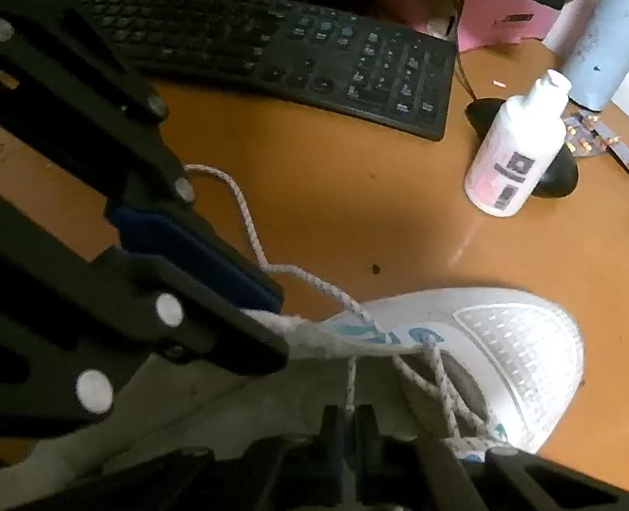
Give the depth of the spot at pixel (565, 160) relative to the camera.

Roughly 0.316 m.

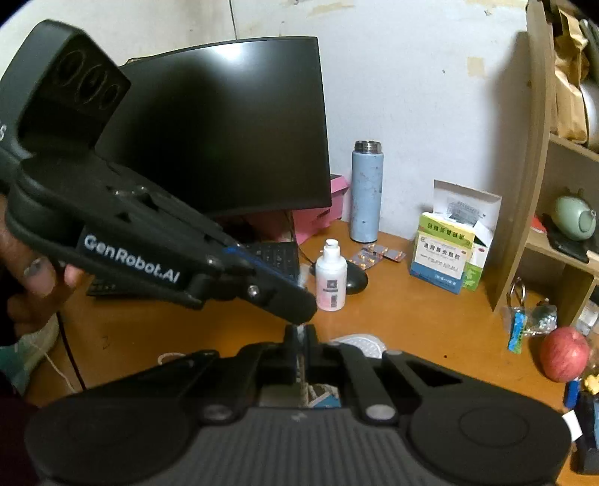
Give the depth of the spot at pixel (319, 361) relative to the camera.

Roughly 0.098 m.

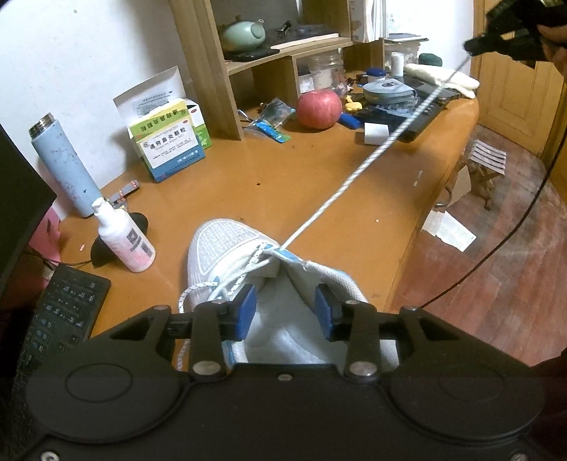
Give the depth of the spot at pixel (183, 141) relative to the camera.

Roughly 0.416 m.

